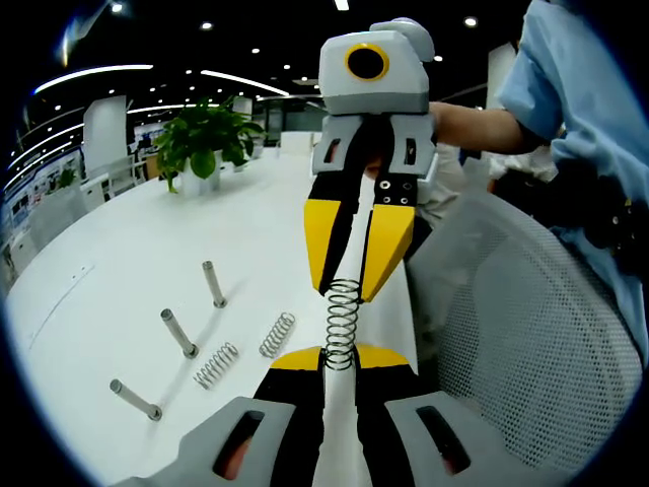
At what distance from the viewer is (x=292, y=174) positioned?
0.805 m

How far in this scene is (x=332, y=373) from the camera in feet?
0.554

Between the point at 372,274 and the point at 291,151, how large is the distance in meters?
1.399

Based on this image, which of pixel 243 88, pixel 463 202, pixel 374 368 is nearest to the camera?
pixel 374 368

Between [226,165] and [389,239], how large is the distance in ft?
3.625

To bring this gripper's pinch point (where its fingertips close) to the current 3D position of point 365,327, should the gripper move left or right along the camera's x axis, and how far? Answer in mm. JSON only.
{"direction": "right", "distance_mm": 31}

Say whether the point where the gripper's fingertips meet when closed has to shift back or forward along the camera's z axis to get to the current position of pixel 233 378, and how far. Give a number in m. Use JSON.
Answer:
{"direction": "forward", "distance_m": 0.035}

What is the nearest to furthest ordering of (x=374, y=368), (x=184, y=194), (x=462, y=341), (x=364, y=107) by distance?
1. (x=374, y=368)
2. (x=364, y=107)
3. (x=462, y=341)
4. (x=184, y=194)

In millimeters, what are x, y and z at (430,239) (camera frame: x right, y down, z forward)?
(146, -10, 301)

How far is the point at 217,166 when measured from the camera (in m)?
0.569

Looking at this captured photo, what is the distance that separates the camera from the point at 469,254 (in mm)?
230

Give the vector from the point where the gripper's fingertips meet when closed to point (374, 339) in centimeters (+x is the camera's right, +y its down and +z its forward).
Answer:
(3.9, 3.7, 8.9)

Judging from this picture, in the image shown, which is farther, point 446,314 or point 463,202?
point 463,202

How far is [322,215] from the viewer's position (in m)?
0.112

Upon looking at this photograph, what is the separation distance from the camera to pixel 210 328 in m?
0.193

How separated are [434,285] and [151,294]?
0.388 m

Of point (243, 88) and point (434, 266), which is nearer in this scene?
point (434, 266)

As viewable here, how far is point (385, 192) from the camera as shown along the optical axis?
10.7 centimetres

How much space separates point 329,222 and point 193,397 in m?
0.188

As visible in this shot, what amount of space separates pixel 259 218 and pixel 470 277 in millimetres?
394

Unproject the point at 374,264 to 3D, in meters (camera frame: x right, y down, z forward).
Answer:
(0.018, 0.008, 0.095)

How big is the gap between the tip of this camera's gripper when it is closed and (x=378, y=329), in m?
0.115

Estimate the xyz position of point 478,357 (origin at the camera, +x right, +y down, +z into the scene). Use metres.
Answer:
(0.147, 0.113, 0.161)

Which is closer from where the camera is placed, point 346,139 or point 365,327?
point 346,139

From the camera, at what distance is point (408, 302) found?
0.253 meters

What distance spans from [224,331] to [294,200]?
0.401 metres

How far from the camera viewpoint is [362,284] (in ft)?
0.311
